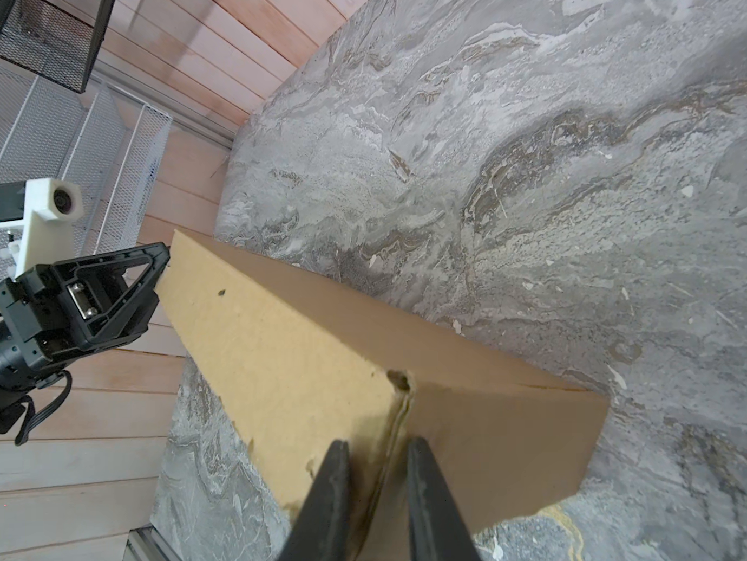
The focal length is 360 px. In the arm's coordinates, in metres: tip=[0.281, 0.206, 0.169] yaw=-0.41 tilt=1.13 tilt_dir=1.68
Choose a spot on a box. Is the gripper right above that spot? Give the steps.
Box: at (304, 338)
Where the gripper would land: (372, 458)
Gap right in the image ≈ -0.030 m
Gap up in the image ≈ 0.033 m
Image right, in the arm's axes = (cos(yaw), sin(yaw)) = (cos(-0.41), sin(-0.41)) = (0.917, -0.399)
Image up, in the arm's axes = (-sin(yaw), cos(yaw)) = (0.399, 0.917)
Move = gap right · image right + gap up · image up = -0.030 · (0.917, -0.399) + 0.033 · (0.399, 0.917) = (-0.014, 0.042) m
Goal = tip + move = (0.281, 0.206) + (-0.014, 0.042) = (0.267, 0.248) m
Length of the move = √((-0.014)² + 0.042²) = 0.044 m
Lined up (within 0.02 m)? 0.044 ≥ 0.02, so no
